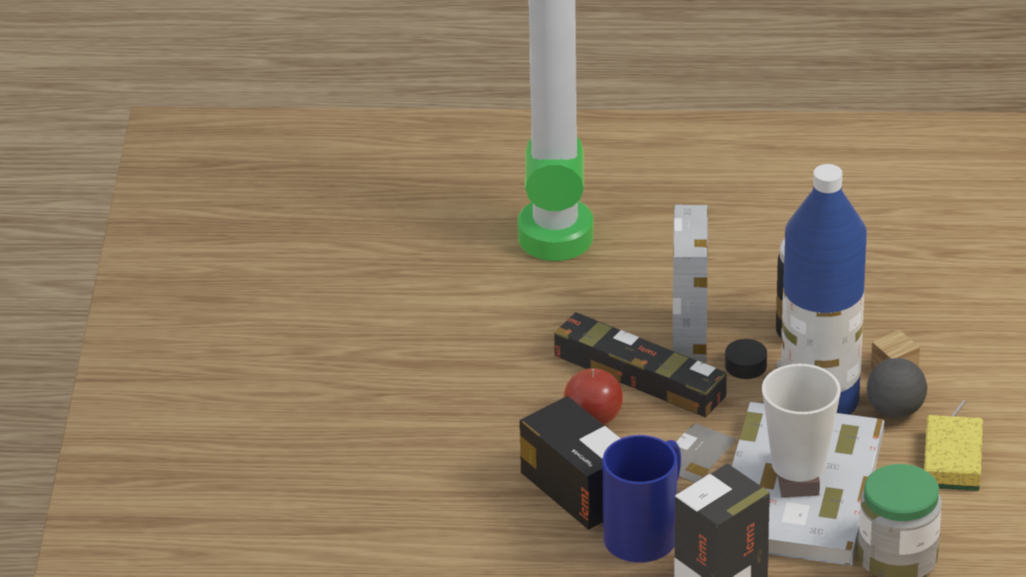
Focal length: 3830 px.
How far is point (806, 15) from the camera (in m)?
6.168
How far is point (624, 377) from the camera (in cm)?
428.1
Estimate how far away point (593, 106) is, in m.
5.985
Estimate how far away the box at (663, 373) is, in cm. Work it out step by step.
Physical span ≈ 20.9 cm
Opposite edges: (555, 330), (724, 398)
Span in the image = √((724 − 555)² + (398 − 330)²) = 182 px
Distance = focal length × physical span ÷ span in the image = 3830 × 20.9 ÷ 182 = 439.8 cm
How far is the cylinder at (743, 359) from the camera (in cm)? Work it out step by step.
Physical span ≈ 4.7 cm
Opposite edges: (725, 359), (766, 359)
Span in the image = 766 − 725 = 41 px
Distance = focal length × physical span ÷ span in the image = 3830 × 4.7 ÷ 41 = 439.0 cm
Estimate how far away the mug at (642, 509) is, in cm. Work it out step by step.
Physical span ≈ 13.4 cm
Opposite edges: (642, 435), (642, 562)
Span in the image = 562 − 435 = 127 px
Distance = focal length × physical span ÷ span in the image = 3830 × 13.4 ÷ 127 = 404.1 cm
